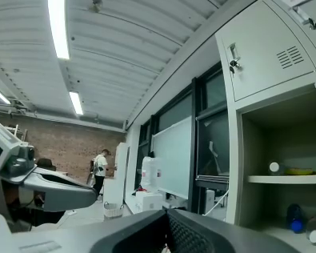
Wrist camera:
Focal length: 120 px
estimated depth of the point at column 89, row 99 = 3.36 meters.
the point at column 198, row 185 depth from viewpoint = 1.24 meters.
the point at column 275, row 133 vs the point at column 77, row 81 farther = The point at column 77, row 81.
measured depth of the point at column 230, row 110 = 0.37 meters.
the point at column 179, row 80/the point at column 66, row 118 closer to camera = The point at column 179, row 80.
straight-line distance the point at column 179, row 80 to the point at column 275, row 133 = 1.77 meters.
